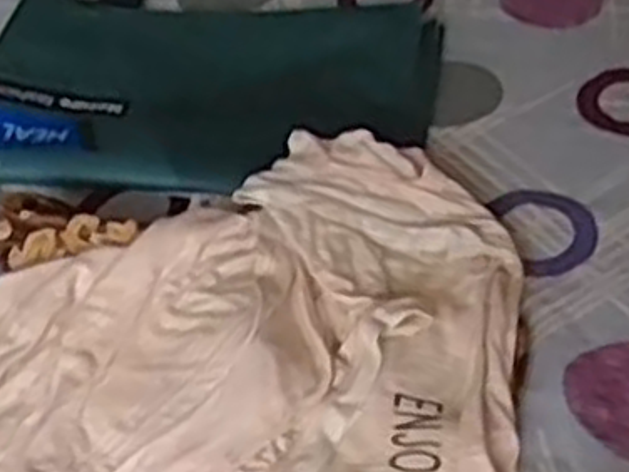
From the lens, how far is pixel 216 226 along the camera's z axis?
78.4 centimetres

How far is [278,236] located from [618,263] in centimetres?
23.4

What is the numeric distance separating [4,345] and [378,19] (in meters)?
0.448

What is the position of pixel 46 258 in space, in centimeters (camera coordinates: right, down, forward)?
(-18.2, 1.5, 78.8)

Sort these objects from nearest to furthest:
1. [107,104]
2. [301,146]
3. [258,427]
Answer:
[258,427] < [301,146] < [107,104]

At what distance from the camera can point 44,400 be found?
70.4 centimetres

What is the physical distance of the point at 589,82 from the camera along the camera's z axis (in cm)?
93.7

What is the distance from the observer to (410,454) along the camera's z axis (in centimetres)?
66.2

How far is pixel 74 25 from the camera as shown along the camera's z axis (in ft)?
3.286

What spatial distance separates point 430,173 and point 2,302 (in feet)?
1.006

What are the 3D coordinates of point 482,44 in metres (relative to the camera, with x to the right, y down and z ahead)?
(0.143, -0.163, 1.000)

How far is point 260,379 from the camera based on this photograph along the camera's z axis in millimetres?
686

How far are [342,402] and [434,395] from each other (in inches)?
2.24

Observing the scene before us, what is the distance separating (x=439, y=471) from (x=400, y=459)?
23mm

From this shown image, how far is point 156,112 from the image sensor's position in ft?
3.030

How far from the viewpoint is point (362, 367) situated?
0.705m

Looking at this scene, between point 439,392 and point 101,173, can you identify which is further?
point 101,173

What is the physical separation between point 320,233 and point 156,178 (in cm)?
14.9

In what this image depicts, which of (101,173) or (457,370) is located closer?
(457,370)

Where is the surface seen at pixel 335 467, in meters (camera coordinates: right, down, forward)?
(0.012, 0.133, 0.665)

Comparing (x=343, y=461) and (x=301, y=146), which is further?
(x=301, y=146)

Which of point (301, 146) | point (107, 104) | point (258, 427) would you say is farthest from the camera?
point (107, 104)

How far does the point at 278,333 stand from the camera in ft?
2.349
